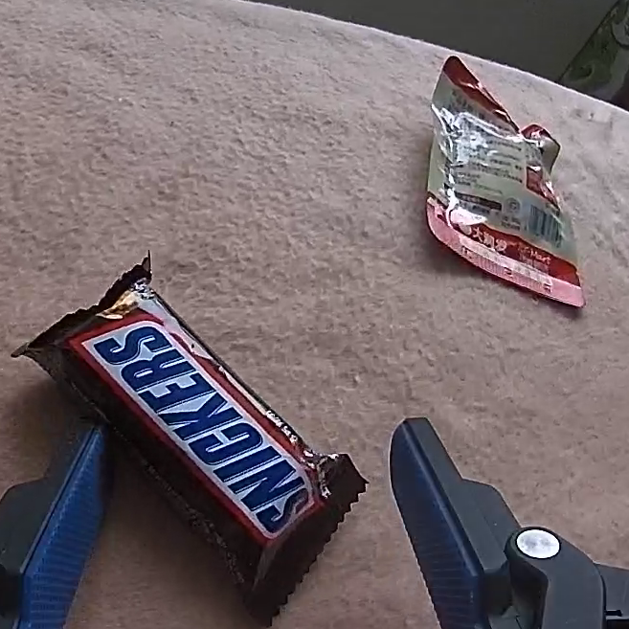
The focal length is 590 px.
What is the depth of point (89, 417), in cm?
12.0
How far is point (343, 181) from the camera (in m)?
0.195
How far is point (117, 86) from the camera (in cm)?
18.7
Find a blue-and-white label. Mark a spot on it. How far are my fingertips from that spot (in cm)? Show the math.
Where the fingertips would meet: pixel (251, 430), depth ≈ 13.1 cm
Blue-and-white label: pixel (255, 472), depth ≈ 11.1 cm
Forward = object depth - fingertip depth = 11.1 - 13.1 = -2.0 cm
Right of the fingertips ≈ 0.1 cm
Down from the fingertips ≈ 0.4 cm
Distance = √(forward² + right² + down²) = √((-2.0)² + 0.1² + 0.4²) = 2.0 cm
